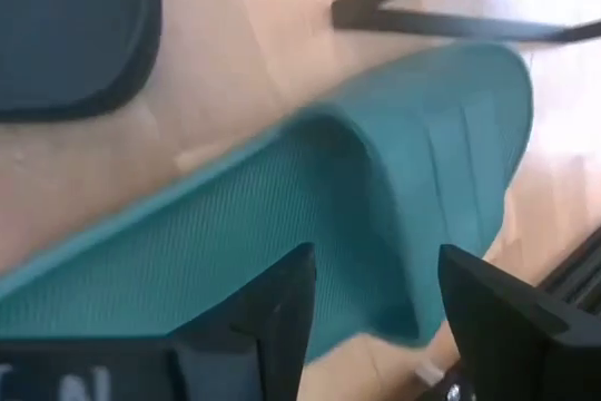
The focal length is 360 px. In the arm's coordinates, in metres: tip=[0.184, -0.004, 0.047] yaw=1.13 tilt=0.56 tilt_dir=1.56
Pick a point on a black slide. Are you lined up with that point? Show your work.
Black slide: pixel (76, 45)
Where the gripper would land: (325, 234)
Offset right in the picture ≈ -0.075 m
Offset up in the picture ≈ 0.059 m
Picture right, in the arm's axes = (cos(yaw), sin(yaw)) = (cos(1.13), sin(1.13)) = (0.427, 0.904)
Picture up, in the arm's axes = (-sin(yaw), cos(yaw)) = (-0.904, 0.427)
Move = offset right * picture right + offset up * picture up = -0.075 * (0.427, 0.904) + 0.059 * (-0.904, 0.427) = (-0.085, -0.043) m
Goal = tip + move = (0.184, -0.004) + (-0.085, -0.043) = (0.099, -0.047) m
Length of the move = sqrt((-0.085)^2 + (-0.043)^2) = 0.095 m
Lined up (within 0.02 m)? 0.095 >= 0.02, so no
